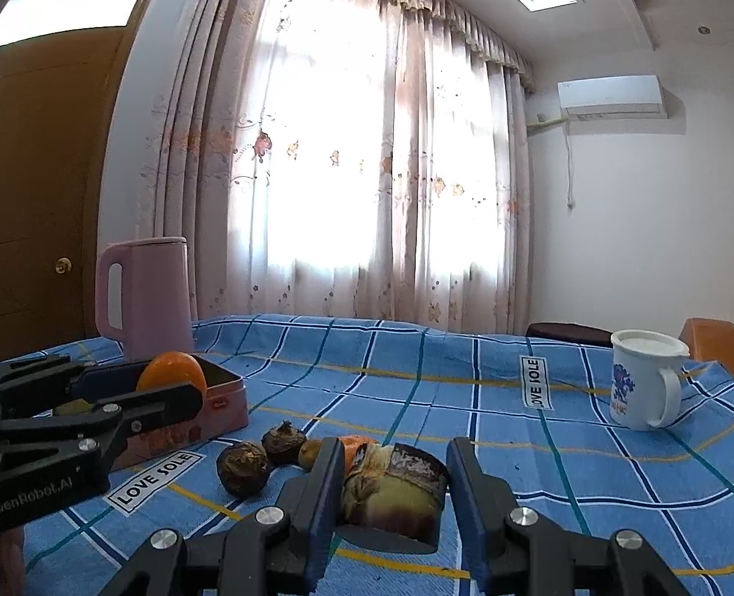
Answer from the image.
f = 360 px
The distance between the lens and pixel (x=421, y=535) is 8 cm.
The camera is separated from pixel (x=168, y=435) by 26 cm.
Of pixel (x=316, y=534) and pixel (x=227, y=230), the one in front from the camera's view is pixel (x=316, y=534).
